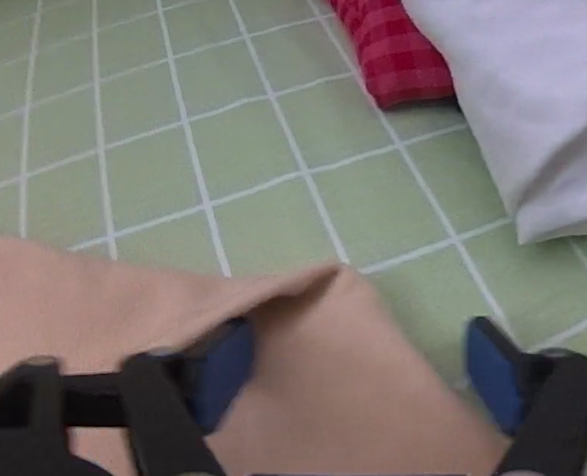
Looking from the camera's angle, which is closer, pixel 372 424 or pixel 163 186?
pixel 372 424

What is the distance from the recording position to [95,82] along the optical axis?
255 mm

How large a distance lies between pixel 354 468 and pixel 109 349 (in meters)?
0.085

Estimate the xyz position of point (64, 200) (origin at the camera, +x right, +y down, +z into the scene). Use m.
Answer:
(-0.094, -0.014, 0.215)

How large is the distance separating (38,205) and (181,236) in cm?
6.9

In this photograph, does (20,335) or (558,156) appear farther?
(20,335)

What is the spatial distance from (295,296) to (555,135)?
86 mm

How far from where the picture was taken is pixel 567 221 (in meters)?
0.151

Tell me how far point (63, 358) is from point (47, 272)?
0.036 m

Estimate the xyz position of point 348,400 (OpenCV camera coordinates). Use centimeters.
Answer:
(1.5, 4.7, 15.5)

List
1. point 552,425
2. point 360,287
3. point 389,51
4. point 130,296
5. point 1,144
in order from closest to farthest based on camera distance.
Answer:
point 552,425 < point 360,287 < point 130,296 < point 389,51 < point 1,144

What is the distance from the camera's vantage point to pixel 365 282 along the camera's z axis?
0.539ft

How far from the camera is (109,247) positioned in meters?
0.200

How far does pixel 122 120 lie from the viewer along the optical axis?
0.237 metres

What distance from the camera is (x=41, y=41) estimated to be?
28.3 cm

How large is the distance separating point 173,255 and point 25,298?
0.061 meters

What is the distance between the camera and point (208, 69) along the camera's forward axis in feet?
0.818

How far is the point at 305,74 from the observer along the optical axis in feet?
0.785

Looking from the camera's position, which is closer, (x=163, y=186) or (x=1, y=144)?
(x=163, y=186)

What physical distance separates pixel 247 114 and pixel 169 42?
0.073 m

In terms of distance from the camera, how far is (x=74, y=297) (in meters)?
0.187

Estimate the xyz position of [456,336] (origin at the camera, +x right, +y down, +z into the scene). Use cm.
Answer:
(5.0, 3.1, 16.7)

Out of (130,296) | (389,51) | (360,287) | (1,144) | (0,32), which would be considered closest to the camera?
(360,287)
